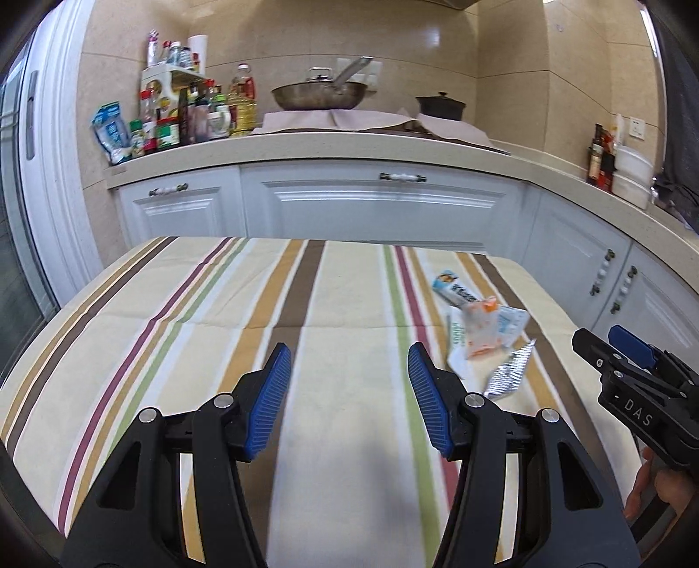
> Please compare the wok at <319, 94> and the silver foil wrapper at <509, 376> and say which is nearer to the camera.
silver foil wrapper
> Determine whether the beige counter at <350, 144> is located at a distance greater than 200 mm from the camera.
yes
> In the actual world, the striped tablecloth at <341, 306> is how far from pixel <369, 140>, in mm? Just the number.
423
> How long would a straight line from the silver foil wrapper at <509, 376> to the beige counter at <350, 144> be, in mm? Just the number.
539
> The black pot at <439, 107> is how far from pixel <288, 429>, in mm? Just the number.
957
